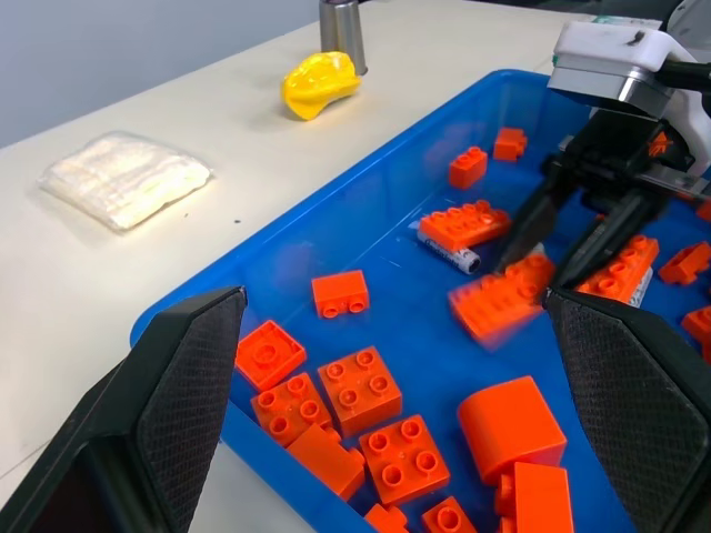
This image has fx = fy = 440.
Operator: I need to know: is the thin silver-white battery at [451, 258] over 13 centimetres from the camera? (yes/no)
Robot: yes
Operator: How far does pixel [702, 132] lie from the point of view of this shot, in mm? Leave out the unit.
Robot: 200
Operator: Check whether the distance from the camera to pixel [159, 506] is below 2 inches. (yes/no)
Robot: no
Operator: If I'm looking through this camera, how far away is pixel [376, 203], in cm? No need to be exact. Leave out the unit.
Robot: 28
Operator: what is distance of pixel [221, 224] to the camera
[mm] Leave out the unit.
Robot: 338
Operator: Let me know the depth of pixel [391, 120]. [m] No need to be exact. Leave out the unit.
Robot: 0.44
